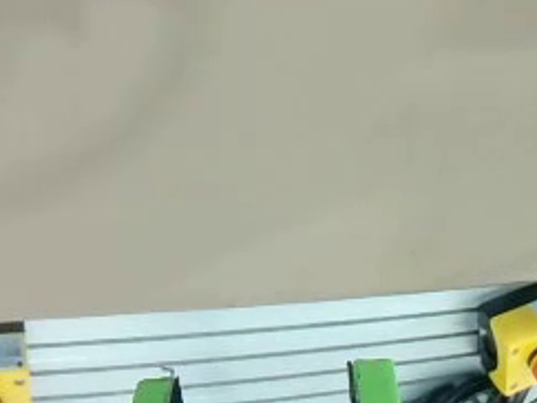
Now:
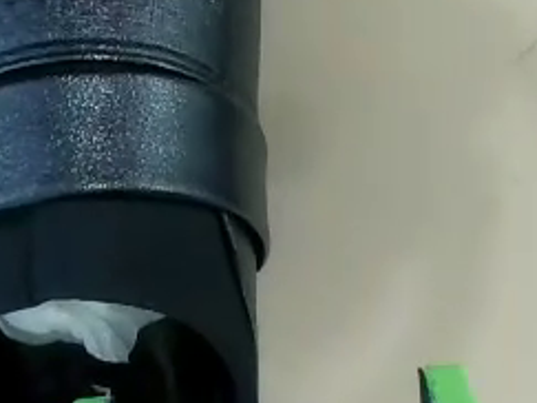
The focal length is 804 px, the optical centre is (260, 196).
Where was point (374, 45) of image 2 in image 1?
[524, 17]
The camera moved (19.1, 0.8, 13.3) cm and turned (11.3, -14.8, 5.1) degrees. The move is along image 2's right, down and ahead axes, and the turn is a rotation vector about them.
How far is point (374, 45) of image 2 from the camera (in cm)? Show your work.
Same point in image 1: (524, 17)
Lens distortion: too large to triangulate
Estimated depth ~ 21.5 cm
